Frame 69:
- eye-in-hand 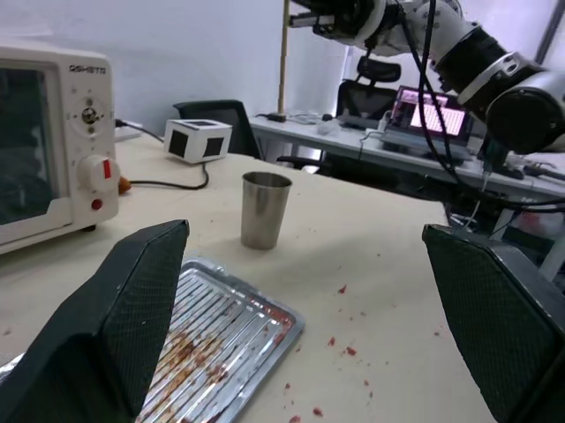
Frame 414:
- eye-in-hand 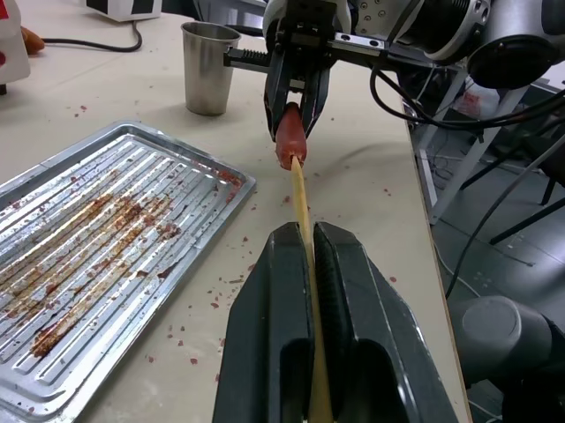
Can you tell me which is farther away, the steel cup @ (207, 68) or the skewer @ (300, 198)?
the steel cup

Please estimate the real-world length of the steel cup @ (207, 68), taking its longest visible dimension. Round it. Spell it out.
ten centimetres

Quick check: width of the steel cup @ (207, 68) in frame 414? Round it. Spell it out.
five centimetres

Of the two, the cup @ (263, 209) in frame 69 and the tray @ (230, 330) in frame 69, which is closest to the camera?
the tray

